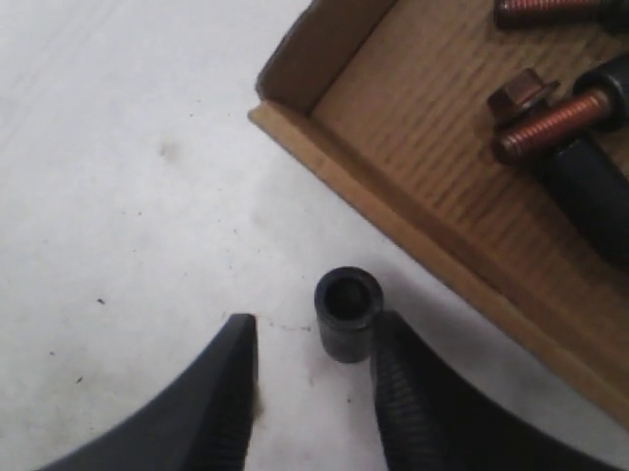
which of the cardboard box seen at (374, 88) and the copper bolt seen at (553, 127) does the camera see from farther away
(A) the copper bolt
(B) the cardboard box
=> B
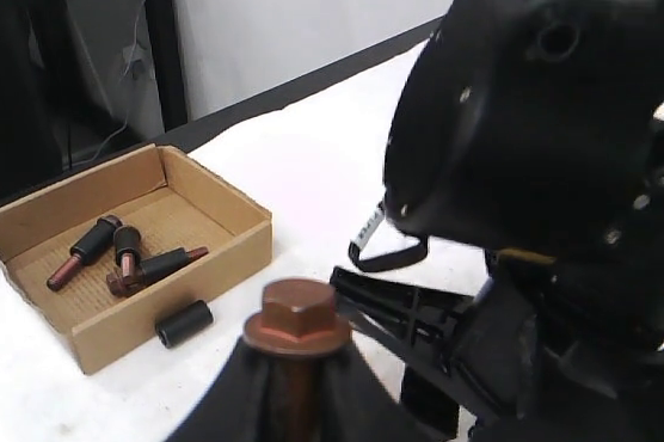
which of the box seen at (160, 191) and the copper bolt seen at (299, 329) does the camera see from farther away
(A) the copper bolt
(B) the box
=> B
